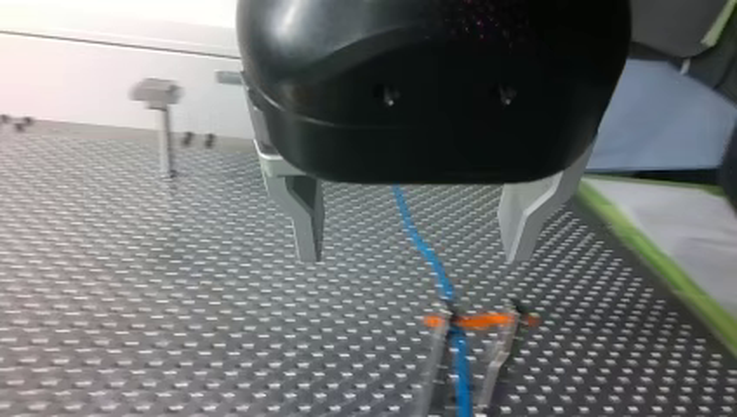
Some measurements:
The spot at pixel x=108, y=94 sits 115.5 centimeters from the camera.
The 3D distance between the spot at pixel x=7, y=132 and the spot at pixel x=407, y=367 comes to 62.2 centimeters.
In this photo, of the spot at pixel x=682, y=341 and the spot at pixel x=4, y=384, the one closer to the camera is the spot at pixel x=4, y=384.
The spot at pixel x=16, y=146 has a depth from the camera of 65.0 centimeters.
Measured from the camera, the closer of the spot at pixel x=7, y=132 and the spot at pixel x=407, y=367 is the spot at pixel x=407, y=367.
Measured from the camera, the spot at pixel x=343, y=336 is 41.6 centimeters away.
